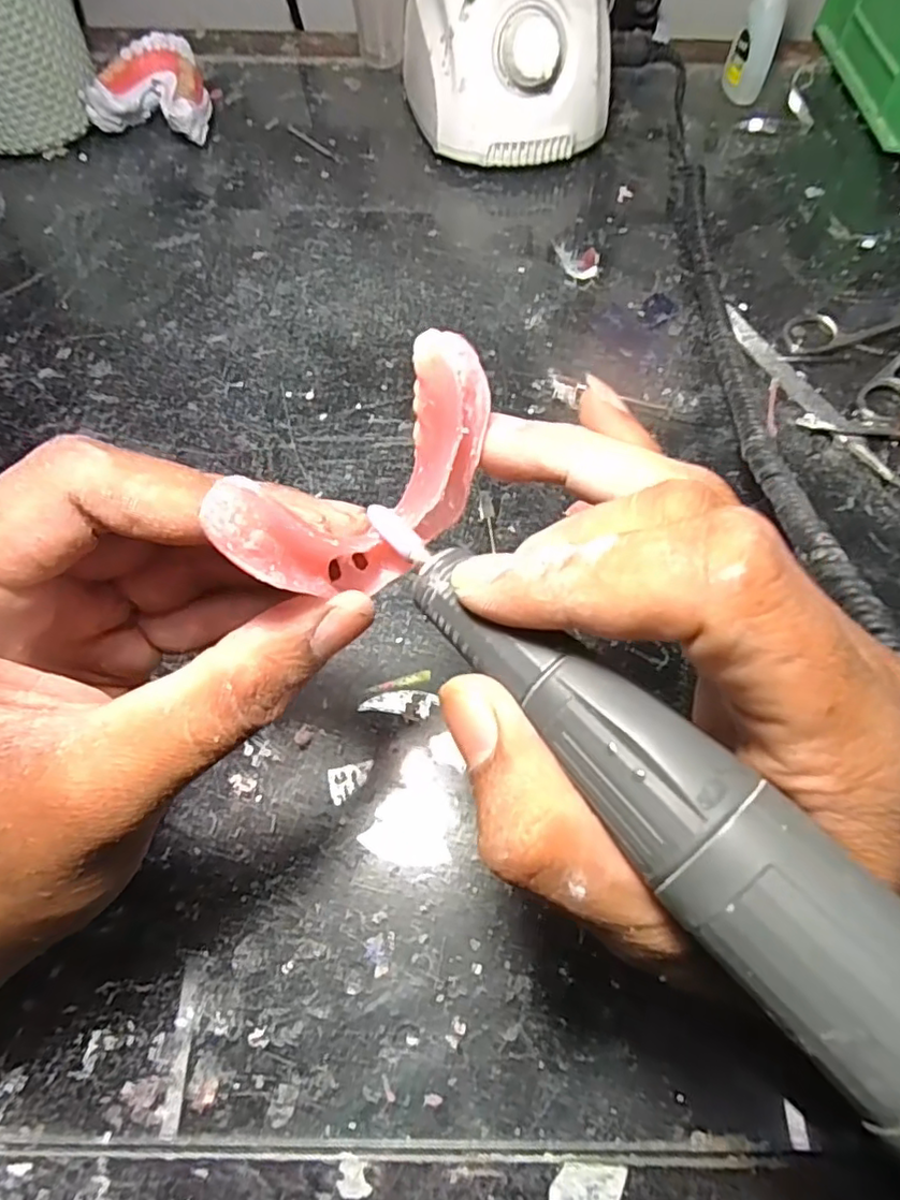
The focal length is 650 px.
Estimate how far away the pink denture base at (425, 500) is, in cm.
14.3
